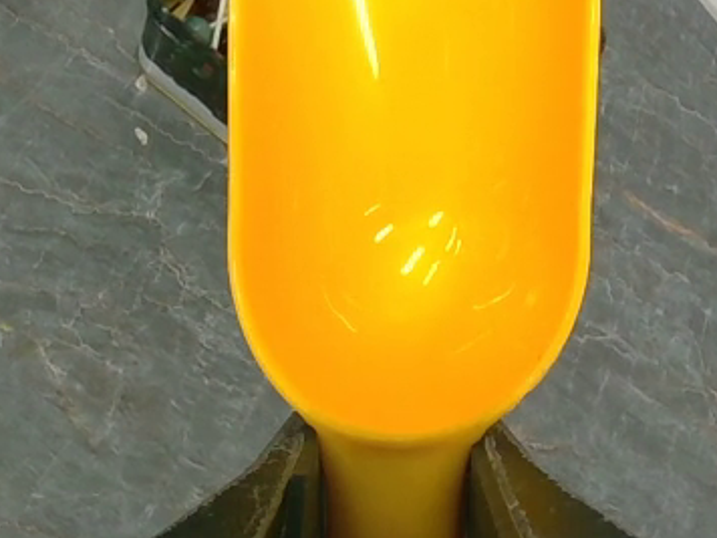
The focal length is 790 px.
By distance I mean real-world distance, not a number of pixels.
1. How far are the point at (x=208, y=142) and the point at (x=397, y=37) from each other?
Just about 10.3 inches.
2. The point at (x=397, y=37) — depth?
4.8 inches or so.
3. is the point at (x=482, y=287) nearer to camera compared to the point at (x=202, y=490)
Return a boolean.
True
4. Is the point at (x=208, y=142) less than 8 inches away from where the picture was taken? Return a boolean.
False
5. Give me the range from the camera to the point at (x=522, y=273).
The depth is 4.8 inches.
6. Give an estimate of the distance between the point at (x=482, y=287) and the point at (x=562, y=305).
Looks like 0.5 inches.
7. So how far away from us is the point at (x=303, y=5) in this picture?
4.9 inches or so.
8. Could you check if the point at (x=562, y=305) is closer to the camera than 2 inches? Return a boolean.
False
